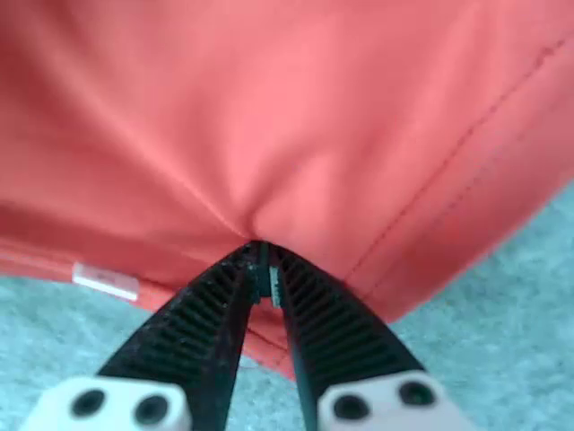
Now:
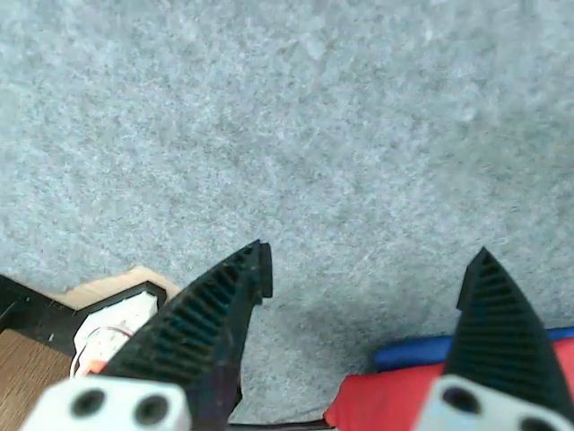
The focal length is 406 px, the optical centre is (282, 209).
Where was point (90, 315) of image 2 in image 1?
out of view
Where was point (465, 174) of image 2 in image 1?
hidden
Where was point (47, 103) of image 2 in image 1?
out of view
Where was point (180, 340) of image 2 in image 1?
on the gripper
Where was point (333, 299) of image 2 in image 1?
out of view
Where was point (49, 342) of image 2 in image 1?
out of view
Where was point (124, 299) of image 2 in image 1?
out of view
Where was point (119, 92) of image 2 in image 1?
out of view
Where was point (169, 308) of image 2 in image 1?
on the gripper
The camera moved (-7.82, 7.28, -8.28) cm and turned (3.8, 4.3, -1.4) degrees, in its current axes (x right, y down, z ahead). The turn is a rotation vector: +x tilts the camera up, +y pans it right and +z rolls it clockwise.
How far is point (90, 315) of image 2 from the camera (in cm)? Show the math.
Same point in image 1: out of view, so can't triangulate
Depth ≈ 26.8 cm
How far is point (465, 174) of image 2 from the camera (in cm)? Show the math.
Same point in image 1: hidden, so can't triangulate
Depth ≈ 21.9 cm
